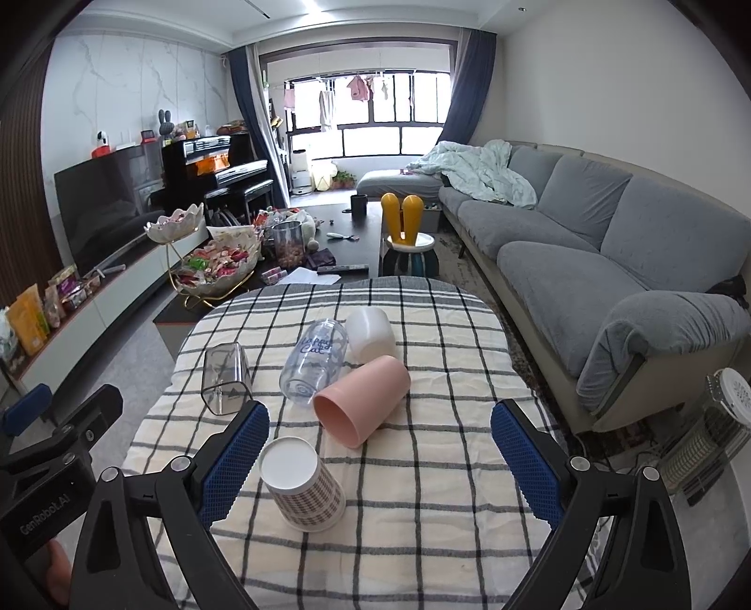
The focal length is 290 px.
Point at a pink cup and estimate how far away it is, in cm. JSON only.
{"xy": [364, 399], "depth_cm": 30.6}
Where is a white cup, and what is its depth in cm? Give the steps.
Pixel: (370, 333)
Edges: (348, 337), (393, 330)
Size in pixels = √((393 − 348)² + (337 − 330)²) = 46 px
Real size ≈ 6.6 cm
Distance from the camera = focal length × real size ÷ size in pixels = 290 × 6.6 ÷ 46 = 41.6 cm
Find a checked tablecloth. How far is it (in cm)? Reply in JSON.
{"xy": [422, 474], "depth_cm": 29.0}
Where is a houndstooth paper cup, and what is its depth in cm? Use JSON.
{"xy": [302, 488], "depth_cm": 19.5}
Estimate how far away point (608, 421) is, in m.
0.518
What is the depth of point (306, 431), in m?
0.341
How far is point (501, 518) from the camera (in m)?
0.235
